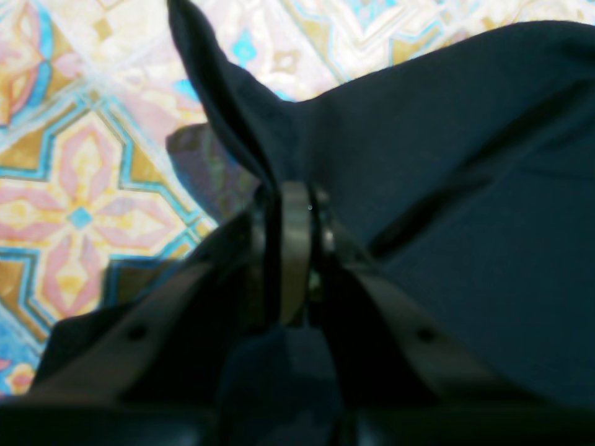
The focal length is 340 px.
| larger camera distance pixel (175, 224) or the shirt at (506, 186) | the shirt at (506, 186) |
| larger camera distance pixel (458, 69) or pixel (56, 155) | pixel (458, 69) |
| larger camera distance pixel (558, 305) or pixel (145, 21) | pixel (558, 305) |
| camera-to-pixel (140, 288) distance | 0.144 meters |
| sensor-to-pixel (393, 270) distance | 0.162 meters |
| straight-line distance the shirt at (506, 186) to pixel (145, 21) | 0.195 meters |
